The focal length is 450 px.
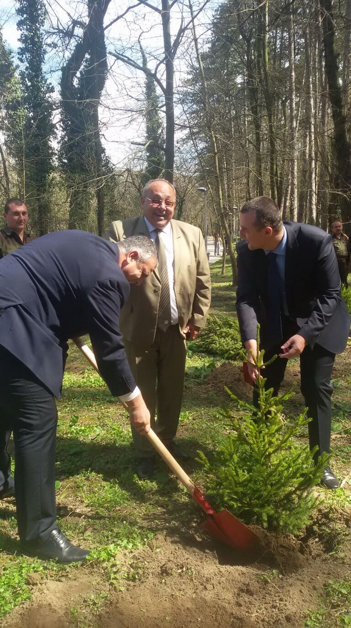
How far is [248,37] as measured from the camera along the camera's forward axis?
450 inches

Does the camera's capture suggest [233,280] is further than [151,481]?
Yes

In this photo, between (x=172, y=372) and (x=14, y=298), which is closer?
(x=14, y=298)

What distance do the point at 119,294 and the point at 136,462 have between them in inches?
72.3

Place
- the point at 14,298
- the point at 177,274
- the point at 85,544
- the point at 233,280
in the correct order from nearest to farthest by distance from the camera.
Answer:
the point at 14,298, the point at 85,544, the point at 177,274, the point at 233,280

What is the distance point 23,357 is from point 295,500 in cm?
190

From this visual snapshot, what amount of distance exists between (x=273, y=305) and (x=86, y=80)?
16.8m

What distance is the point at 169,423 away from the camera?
143 inches

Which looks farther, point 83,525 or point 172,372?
point 172,372

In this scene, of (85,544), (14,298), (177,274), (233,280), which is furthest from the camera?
(233,280)

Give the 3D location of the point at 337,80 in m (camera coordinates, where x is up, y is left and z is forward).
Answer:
(4.23, -2.94, 8.10)

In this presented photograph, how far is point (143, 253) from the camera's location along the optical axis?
8.52ft

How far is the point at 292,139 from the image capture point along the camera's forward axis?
39.2 ft

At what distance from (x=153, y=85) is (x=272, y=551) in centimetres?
1242

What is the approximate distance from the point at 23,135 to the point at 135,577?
52.2 ft

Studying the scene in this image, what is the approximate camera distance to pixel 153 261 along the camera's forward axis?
2625 millimetres

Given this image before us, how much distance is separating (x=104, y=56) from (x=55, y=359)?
15.1 meters

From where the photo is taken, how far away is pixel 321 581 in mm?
2424

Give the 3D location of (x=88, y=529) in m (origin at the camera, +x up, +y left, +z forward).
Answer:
(-1.40, 0.56, 2.91)

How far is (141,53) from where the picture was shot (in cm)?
1075

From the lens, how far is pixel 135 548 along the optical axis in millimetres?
2711

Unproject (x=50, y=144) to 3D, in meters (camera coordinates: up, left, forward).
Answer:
(6.90, 5.09, 18.19)

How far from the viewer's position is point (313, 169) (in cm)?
1366
